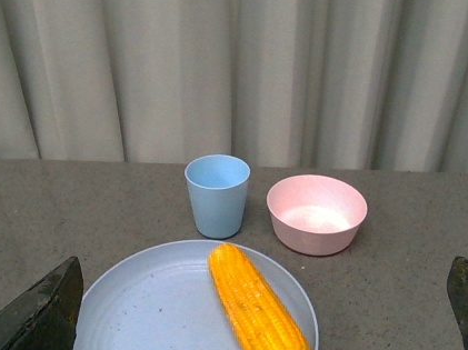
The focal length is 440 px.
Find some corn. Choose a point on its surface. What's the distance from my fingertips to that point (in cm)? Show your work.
Where the fingertips would meet: at (255, 268), depth ≈ 10.0 cm
Corn: at (272, 341), depth ≈ 36.1 cm
Ahead = object depth - fingertip depth = 36.1 - 10.0 = 26.1 cm
Right of the fingertips ≈ 3.5 cm
Down from the fingertips ≈ 11.9 cm
Distance = √(ahead² + right² + down²) = √(26.1² + 3.5² + 11.9²) = 28.9 cm
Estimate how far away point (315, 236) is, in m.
0.488
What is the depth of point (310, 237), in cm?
49.2
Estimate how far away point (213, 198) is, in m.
0.501
